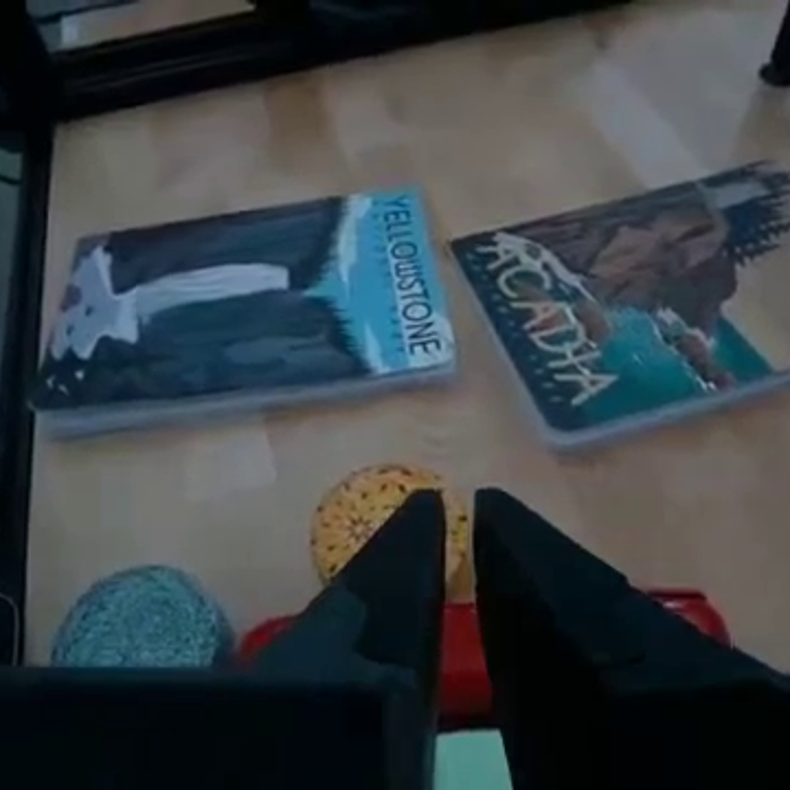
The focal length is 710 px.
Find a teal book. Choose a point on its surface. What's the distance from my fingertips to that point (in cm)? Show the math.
Where the fingertips would meet: pixel (458, 521), depth ≈ 10.9 cm
Teal book: pixel (257, 308), depth ≈ 39.7 cm
Ahead = object depth − fingertip depth = 39.7 − 10.9 = 28.8 cm
Right of the fingertips ≈ -8.4 cm
Down from the fingertips ≈ -7.0 cm
Distance = √(ahead² + right² + down²) = √(28.8² + (-8.4)² + (-7.0)²) = 30.8 cm
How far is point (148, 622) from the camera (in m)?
0.26
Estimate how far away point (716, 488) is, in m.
0.32
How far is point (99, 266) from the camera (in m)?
0.43
